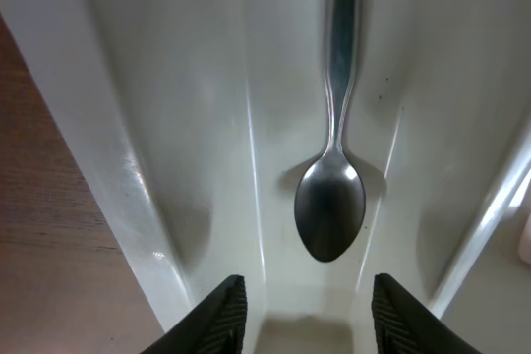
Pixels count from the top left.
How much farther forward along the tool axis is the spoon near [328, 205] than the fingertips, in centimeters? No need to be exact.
Approximately 3 cm.
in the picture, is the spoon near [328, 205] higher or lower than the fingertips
Higher.
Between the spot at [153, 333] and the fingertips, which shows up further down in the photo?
The spot at [153, 333].
